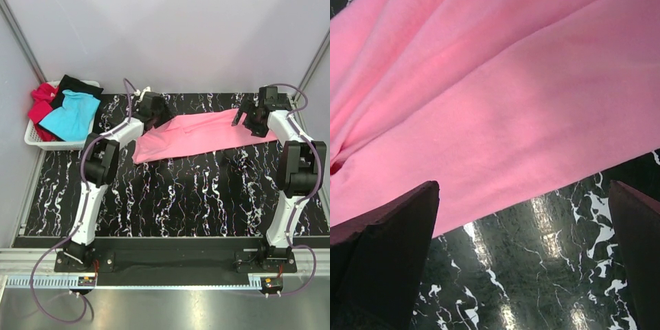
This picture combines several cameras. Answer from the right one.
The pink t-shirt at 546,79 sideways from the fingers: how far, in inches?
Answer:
Around 0.6 inches right.
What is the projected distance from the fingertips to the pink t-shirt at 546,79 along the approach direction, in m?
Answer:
The pink t-shirt at 546,79: 0.088 meters.
